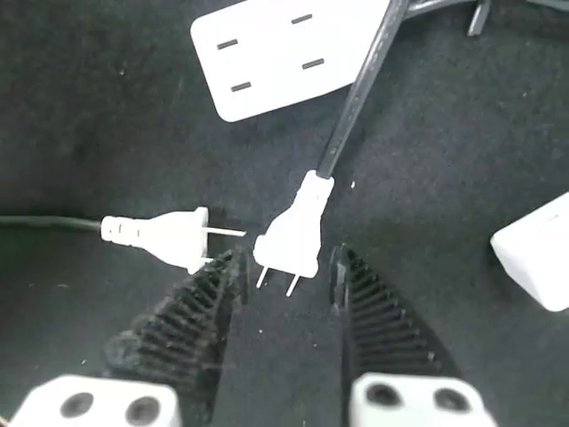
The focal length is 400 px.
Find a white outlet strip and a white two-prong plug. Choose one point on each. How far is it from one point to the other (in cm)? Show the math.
White outlet strip: pixel (271, 55), depth ~ 11.4 cm
White two-prong plug: pixel (289, 246), depth ~ 14.2 cm
Offset in the image plane ~ 5.7 cm
Depth offset = 14.2 - 11.4 = 2.8 cm
Total distance = sqrt(offset in the image plane**2 + depth offset**2) = sqrt(5.7**2 + 2.8**2) = 6.4 cm
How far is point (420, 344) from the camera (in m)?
0.090
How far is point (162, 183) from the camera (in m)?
0.149
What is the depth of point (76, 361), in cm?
18.1
